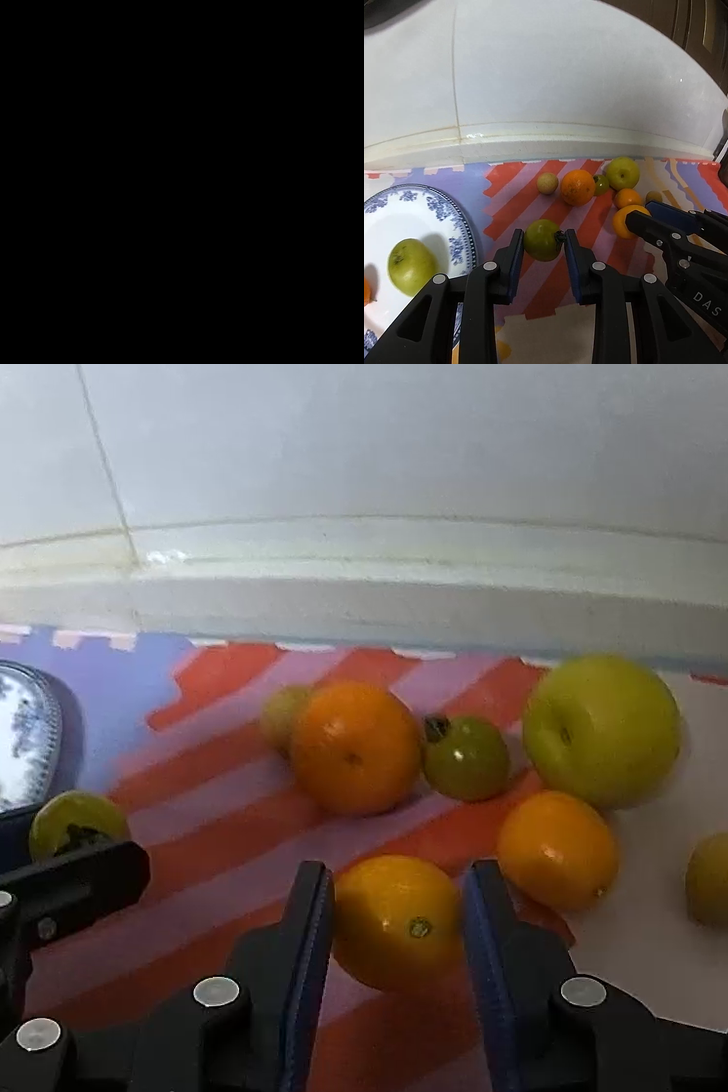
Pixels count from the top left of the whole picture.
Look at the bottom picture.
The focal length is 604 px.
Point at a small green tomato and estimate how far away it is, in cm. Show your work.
Pixel: (468, 759)
Endpoints: (422, 759), (512, 759)
Size in the image = 512 − 422 = 90 px
Actual size ≈ 2.8 cm
Depth = focal length × actual size ÷ size in the image = 604 × 2.8 ÷ 90 = 18.8 cm
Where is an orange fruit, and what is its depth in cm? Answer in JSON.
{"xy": [396, 922], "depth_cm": 11.4}
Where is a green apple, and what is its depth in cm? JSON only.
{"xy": [601, 729], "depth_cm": 16.3}
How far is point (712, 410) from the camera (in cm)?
16.3
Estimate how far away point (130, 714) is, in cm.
24.8
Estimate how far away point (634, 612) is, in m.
0.209
